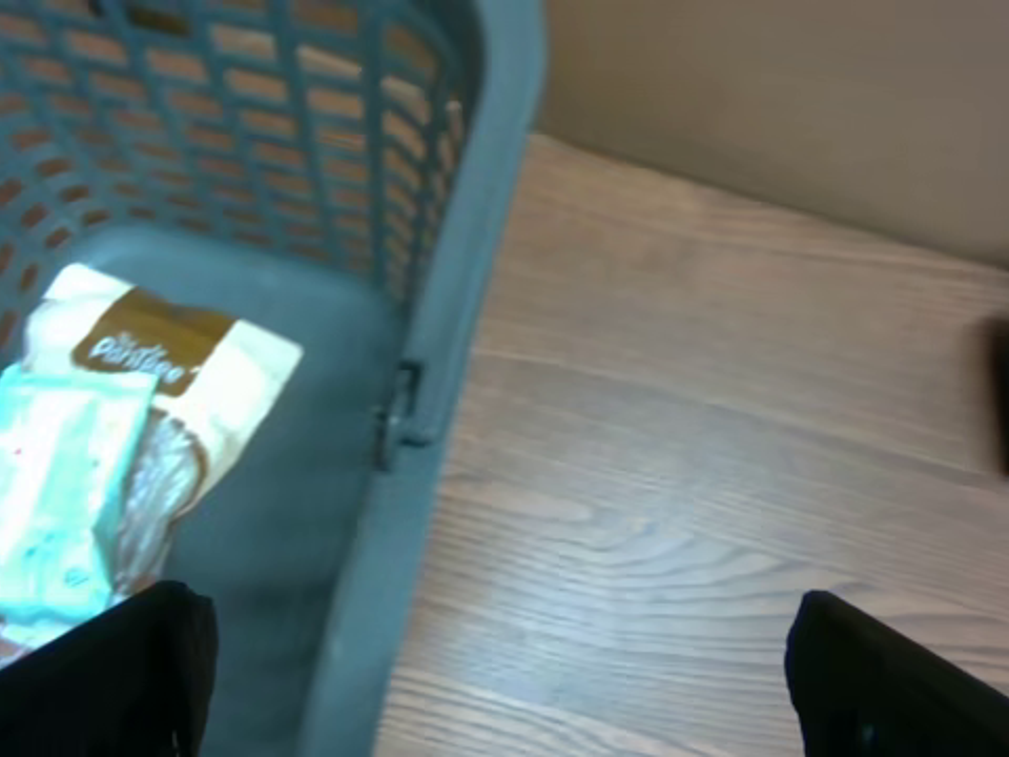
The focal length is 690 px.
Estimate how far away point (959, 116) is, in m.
0.40
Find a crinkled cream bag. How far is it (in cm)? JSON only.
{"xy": [106, 329], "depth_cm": 39.7}
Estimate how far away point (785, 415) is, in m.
0.47
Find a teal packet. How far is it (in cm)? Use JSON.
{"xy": [32, 568], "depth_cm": 32.5}
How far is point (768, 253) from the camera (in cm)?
50.0
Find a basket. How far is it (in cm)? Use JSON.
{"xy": [251, 150], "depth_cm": 33.0}
